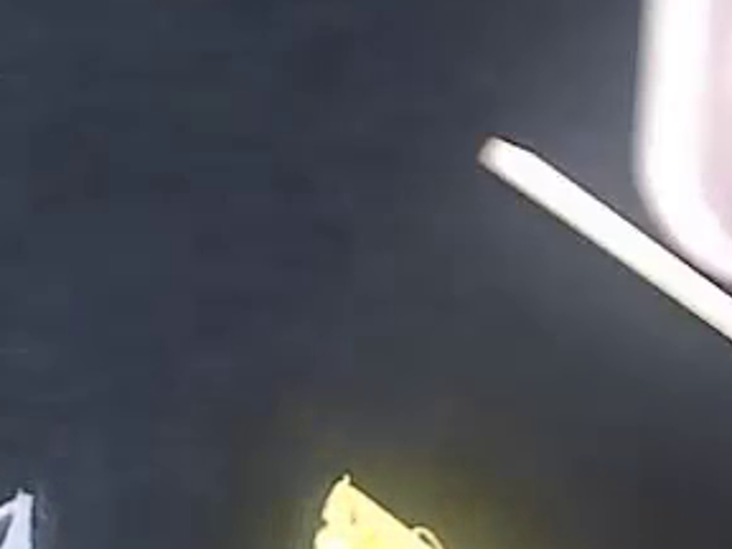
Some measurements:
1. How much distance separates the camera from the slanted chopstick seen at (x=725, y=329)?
about 8.4 in
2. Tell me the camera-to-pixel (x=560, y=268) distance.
about 8.3 in
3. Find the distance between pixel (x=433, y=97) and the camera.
about 8.6 in
